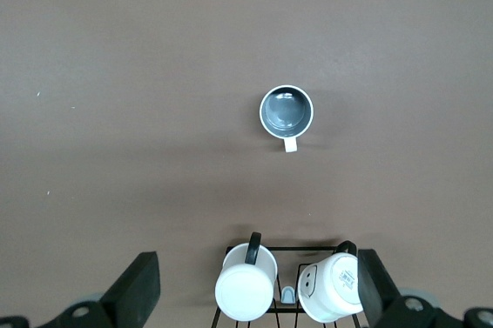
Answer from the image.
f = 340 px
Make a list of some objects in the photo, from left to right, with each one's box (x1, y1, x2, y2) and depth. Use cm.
1. white mug: [215, 232, 277, 321], 49.0 cm
2. white mug: [260, 85, 314, 152], 60.2 cm
3. white mug: [298, 241, 363, 324], 48.2 cm

